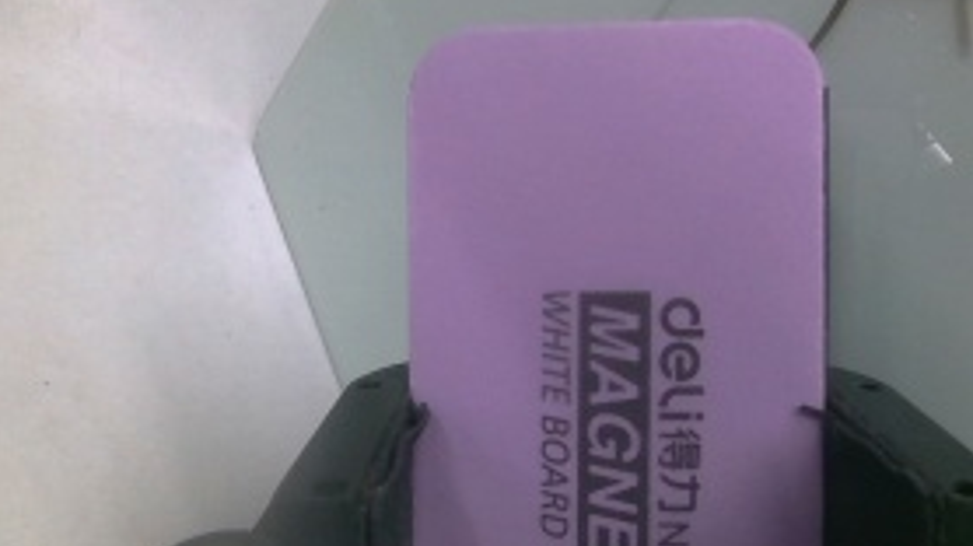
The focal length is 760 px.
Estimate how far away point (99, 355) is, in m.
0.174
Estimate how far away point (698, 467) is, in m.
0.086
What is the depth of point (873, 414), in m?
0.083
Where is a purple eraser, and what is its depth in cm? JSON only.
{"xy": [617, 141], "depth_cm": 8.7}
